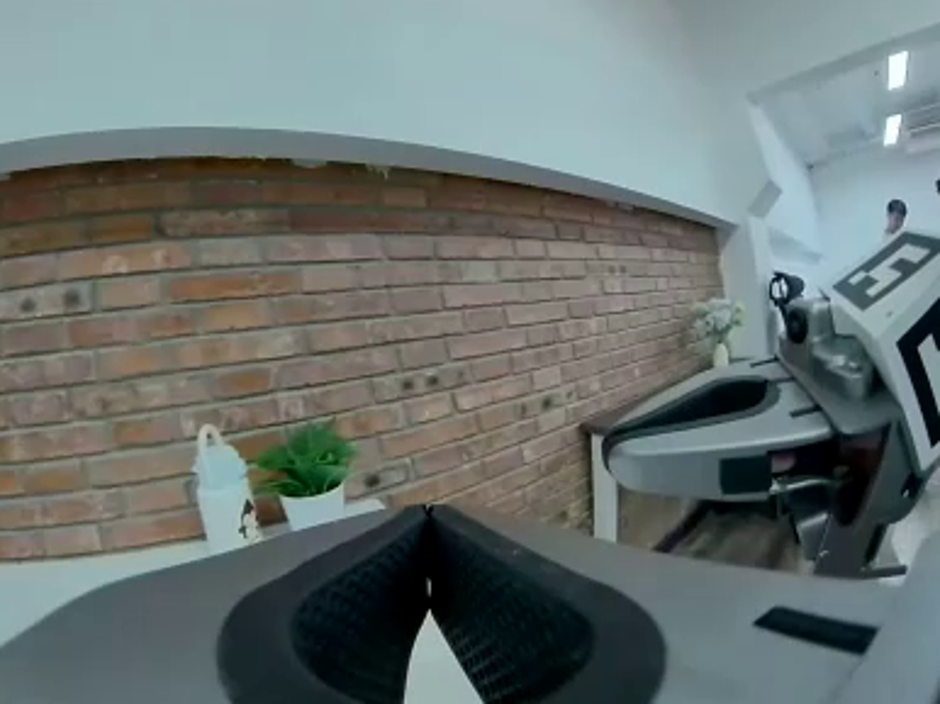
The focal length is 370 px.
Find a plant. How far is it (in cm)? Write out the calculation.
Pixel: (312, 461)
Edge pixels: (290, 437), (324, 491)
Size in the image = √((324 - 290)² + (491 - 437)²) = 64 px
Real size ≈ 10.2 cm
Depth = focal length × real size / size in the image = 370 × 10.2 / 64 = 59.0 cm
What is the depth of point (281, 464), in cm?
54.0
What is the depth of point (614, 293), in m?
1.167
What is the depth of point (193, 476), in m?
0.569
